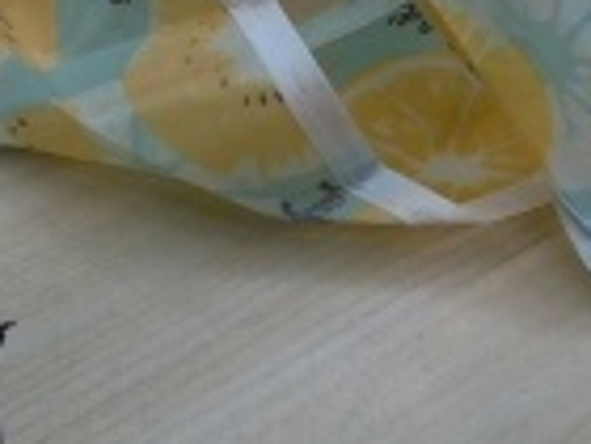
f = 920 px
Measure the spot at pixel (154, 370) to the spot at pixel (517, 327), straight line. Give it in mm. 58 millimeters
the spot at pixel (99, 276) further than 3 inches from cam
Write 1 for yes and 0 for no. 1
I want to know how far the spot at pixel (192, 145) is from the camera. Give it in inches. 5.5 inches
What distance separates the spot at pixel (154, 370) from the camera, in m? 0.140 meters
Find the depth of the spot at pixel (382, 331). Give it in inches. 5.7 inches
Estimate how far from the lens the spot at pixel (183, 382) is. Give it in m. 0.139 meters
